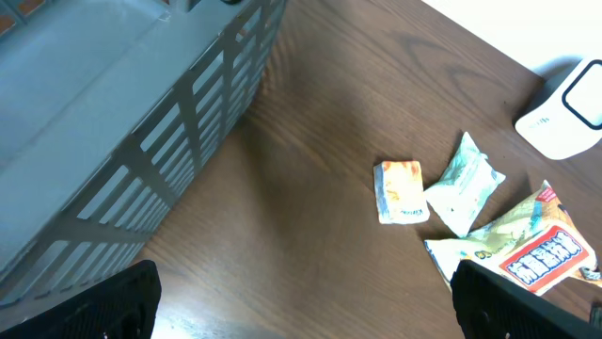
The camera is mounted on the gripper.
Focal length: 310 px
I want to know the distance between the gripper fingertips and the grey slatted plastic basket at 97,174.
6.7 centimeters
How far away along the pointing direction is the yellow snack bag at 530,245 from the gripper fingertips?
19.5 centimeters
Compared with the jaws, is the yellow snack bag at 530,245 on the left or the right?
right
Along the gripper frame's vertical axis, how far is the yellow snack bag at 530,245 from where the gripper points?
down: 15.1 centimeters
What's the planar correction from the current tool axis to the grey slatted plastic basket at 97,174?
left: 5.7 centimeters / up: 3.3 centimeters
